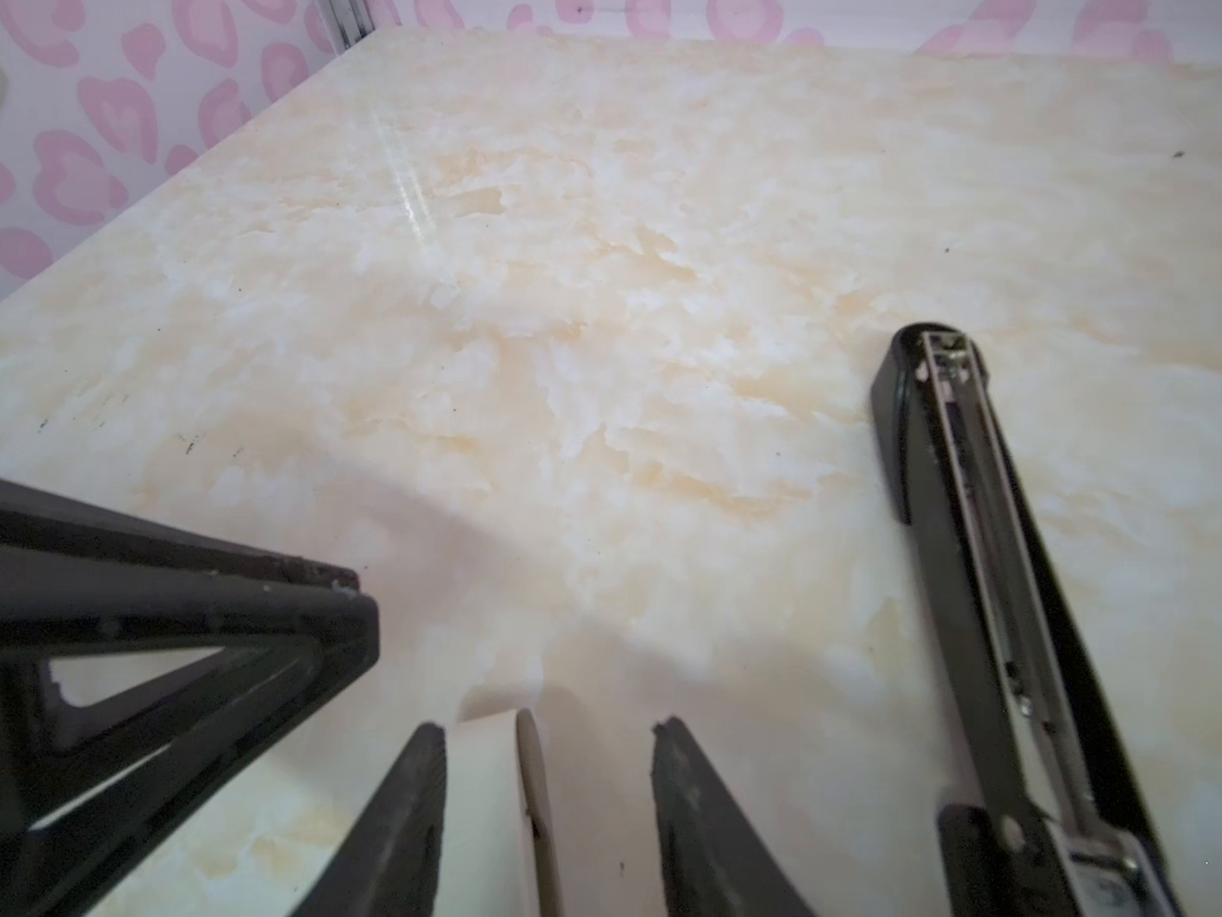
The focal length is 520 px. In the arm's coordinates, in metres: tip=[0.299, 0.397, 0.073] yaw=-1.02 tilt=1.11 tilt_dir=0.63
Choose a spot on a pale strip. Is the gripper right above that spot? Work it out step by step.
Pale strip: at (485, 791)
Spot straight below the gripper: (581, 789)
Gap right in the image ≈ -0.019 m
Gap up in the image ≈ -0.002 m
Image right, in the arm's axes = (cos(yaw), sin(yaw)) = (cos(-1.02), sin(-1.02)) = (0.523, -0.852)
Image up, in the arm's axes = (-sin(yaw), cos(yaw)) = (0.852, 0.523)
Move = gap right × image right + gap up × image up = -0.019 × (0.523, -0.852) + (-0.002) × (0.852, 0.523) = (-0.012, 0.015) m
New position = tip + move = (0.299, 0.397) + (-0.012, 0.015) = (0.287, 0.412) m
Distance to move = √((-0.012)² + 0.015²) = 0.019 m
Lined up (within 0.02 m)? 0.019 < 0.02, so yes
